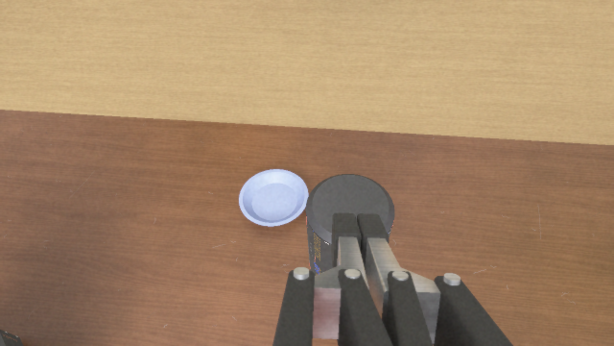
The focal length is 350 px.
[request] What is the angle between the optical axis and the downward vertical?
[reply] About 39°.
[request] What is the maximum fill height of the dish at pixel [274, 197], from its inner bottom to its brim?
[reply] About 0.009 m.
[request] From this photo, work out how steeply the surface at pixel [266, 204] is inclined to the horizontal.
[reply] About 0°.
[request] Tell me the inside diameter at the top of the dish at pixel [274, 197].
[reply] About 0.064 m.
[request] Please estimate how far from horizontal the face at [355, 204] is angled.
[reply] About 0°.
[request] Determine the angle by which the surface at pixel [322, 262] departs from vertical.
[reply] About 0°.
